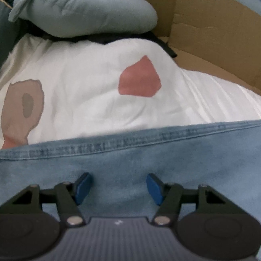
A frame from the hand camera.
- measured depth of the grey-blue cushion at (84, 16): 0.159 m.
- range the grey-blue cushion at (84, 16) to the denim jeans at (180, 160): 0.234 m.
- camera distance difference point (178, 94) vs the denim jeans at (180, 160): 0.052 m.
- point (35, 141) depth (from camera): 0.155 m.
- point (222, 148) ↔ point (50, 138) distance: 0.224 m.
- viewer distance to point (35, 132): 0.158 m.
